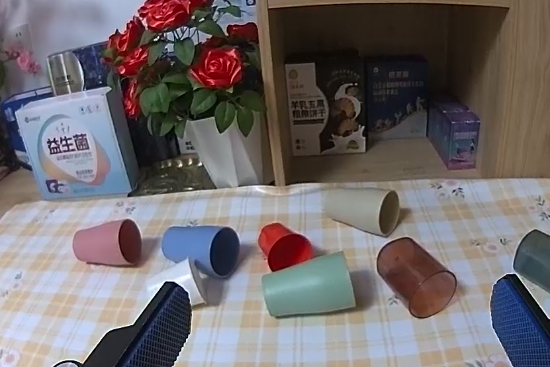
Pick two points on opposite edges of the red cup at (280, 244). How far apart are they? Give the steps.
Physical size ≈ 6.0 cm
Edge pixels: (262, 251), (304, 236)
Size in pixels = √((304 − 262)² + (251 − 236)²) = 45 px
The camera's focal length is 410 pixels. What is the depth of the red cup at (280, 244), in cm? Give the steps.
Distance = focal length × physical size ÷ size in pixels = 410 × 6.0 ÷ 45 = 54.7 cm
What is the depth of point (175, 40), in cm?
56.5
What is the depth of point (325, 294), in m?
0.461
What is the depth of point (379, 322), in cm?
47.5
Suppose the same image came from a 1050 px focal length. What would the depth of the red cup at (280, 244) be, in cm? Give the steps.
Distance = focal length × physical size ÷ size in pixels = 1050 × 6.0 ÷ 45 = 140.0 cm
